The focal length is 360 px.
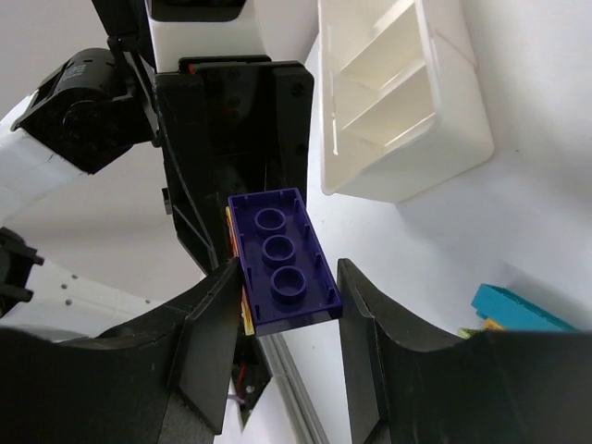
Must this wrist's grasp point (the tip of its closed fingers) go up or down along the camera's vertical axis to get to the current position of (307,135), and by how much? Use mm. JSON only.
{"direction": "up", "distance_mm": 66}

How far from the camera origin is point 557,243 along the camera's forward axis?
0.851 feet

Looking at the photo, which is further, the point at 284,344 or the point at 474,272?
the point at 284,344

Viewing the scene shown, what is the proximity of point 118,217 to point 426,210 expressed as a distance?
0.61 meters

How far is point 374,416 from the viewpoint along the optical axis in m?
0.07

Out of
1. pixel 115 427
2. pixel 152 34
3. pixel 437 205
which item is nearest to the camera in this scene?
pixel 115 427

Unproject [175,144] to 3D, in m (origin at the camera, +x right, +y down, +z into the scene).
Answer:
(-0.062, -0.036, 0.174)

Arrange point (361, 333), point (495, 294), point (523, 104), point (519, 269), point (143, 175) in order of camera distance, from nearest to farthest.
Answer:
point (361, 333) → point (495, 294) → point (519, 269) → point (523, 104) → point (143, 175)

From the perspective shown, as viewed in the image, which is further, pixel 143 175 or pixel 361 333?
pixel 143 175

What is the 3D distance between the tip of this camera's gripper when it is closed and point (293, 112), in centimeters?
8.8

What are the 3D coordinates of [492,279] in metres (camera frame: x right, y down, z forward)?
(0.153, 0.049, 0.293)

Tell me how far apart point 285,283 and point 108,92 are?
0.20m

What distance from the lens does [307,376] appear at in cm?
46.2

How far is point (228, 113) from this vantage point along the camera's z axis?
0.20 m

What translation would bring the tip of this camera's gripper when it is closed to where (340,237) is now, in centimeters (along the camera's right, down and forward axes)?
(5.3, 0.4, 32.3)

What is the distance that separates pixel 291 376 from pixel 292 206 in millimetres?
393

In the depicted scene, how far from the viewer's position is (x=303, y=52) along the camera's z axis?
0.70m

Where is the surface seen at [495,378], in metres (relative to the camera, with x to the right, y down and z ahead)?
(0.017, 0.014, 0.031)

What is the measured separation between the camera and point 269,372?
20.59 inches

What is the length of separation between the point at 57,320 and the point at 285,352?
287 millimetres

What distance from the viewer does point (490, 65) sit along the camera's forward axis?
1.123 feet

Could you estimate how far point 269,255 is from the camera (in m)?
0.14

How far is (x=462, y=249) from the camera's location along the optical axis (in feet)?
1.06

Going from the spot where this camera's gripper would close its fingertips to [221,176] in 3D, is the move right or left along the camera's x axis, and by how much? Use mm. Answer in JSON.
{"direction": "left", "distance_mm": 43}

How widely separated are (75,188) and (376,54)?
58.2 cm

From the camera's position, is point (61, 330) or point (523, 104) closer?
point (523, 104)

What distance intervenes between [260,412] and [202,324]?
0.51m
